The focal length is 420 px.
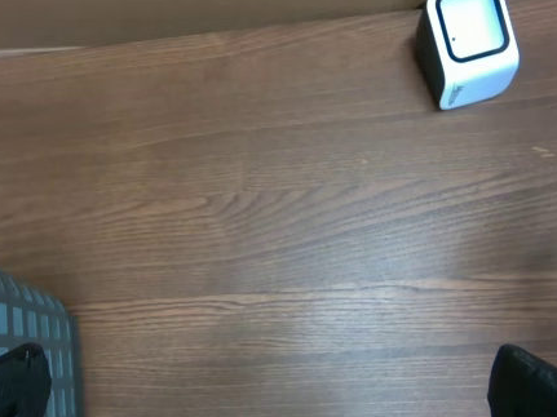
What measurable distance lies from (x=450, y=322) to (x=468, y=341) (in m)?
0.026

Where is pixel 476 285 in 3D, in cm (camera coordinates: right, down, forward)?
(22.0, 8.6, 47.0)

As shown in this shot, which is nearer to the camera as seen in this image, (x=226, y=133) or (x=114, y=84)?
(x=226, y=133)

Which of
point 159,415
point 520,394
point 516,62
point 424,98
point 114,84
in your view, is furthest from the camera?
point 114,84

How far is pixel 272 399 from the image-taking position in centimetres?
44.3

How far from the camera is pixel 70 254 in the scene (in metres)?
0.511

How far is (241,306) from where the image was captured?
1.567ft

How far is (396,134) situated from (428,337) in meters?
0.247

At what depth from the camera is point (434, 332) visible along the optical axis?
1.499ft

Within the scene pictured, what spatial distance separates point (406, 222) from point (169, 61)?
394 mm

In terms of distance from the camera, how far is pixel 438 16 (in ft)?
1.617

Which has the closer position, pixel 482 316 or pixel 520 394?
pixel 520 394

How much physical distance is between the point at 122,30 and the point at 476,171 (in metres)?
0.540

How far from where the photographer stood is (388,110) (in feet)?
1.806

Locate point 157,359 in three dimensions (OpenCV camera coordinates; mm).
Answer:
(-137, 171, 464)

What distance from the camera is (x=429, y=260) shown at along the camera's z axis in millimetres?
483

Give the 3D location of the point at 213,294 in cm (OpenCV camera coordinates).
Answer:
(-7.5, 10.1, 48.4)

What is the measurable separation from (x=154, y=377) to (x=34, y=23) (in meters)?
0.549

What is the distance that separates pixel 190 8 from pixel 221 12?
4.4 centimetres

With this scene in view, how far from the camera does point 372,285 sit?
47.7cm

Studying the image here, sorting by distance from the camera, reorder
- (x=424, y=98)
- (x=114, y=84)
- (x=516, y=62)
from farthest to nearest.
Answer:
1. (x=114, y=84)
2. (x=424, y=98)
3. (x=516, y=62)

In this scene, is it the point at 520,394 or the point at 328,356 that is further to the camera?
the point at 328,356

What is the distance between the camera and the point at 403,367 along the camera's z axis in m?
0.447
